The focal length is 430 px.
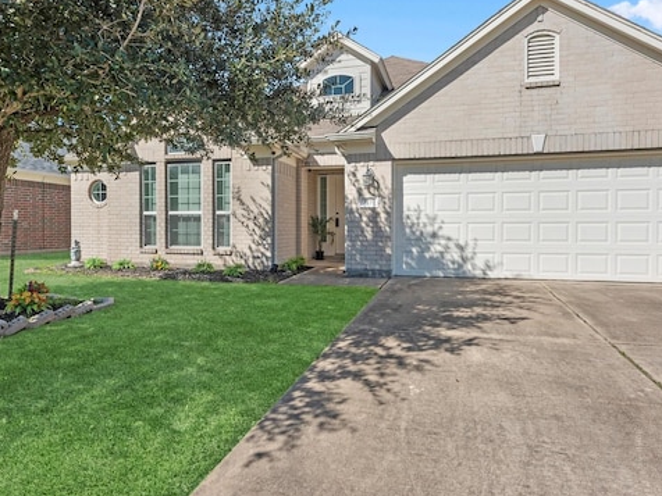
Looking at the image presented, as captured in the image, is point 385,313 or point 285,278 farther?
point 285,278

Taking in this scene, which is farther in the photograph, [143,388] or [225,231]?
[225,231]

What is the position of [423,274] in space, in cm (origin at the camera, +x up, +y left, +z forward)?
(-56, -206, 954)

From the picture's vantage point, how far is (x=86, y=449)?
269 cm

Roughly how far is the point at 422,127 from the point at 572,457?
7630mm

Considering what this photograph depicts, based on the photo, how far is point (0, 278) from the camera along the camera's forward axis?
9.73 meters

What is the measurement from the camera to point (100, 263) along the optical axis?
1133cm

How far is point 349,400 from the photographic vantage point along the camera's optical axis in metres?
3.37

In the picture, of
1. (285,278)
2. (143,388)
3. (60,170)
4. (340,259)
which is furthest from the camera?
(340,259)

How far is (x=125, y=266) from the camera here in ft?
36.4

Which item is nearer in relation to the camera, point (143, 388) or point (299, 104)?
point (143, 388)

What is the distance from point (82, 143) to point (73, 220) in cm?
754

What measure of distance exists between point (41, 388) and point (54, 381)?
0.15 metres

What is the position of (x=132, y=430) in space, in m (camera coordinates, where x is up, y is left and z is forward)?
(-1.18, 1.29, 2.93)

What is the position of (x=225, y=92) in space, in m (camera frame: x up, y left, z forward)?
(1.80, 1.20, 4.90)

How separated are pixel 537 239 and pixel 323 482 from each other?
25.8 ft

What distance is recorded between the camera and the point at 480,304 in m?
6.66

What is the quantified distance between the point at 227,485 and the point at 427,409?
1.51 metres

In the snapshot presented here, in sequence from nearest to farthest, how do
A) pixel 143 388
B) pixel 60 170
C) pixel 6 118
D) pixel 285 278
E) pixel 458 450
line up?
pixel 458 450 → pixel 143 388 → pixel 6 118 → pixel 60 170 → pixel 285 278

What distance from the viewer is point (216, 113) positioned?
4664 mm

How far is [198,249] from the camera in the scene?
36.5 ft

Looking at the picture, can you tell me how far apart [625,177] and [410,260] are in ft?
14.9

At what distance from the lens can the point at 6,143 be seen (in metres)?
6.02
